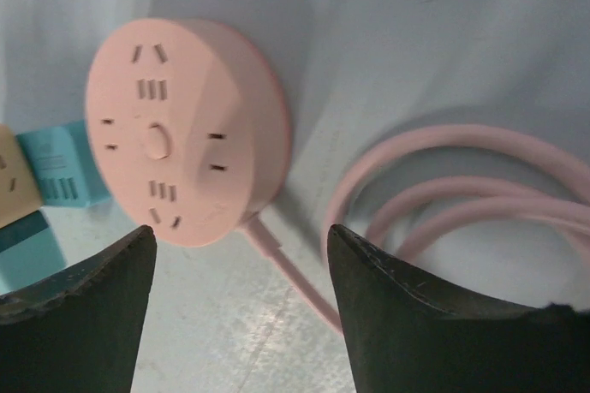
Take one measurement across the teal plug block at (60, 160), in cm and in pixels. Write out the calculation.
True size: about 4.7 cm
Edges: (49, 128), (77, 206)
Size in the image = sqrt((77 - 49)^2 + (206 - 128)^2) = 83 px
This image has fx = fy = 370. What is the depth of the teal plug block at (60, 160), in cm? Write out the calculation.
Distance from the camera = focal length * true size / size in the image = 370 * 4.7 / 83 = 21.0 cm
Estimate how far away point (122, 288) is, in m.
0.110
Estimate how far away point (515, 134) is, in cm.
11.1
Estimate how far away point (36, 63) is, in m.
0.246
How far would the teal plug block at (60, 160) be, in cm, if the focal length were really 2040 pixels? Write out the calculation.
Distance from the camera = focal length * true size / size in the image = 2040 * 4.7 / 83 = 115.5 cm
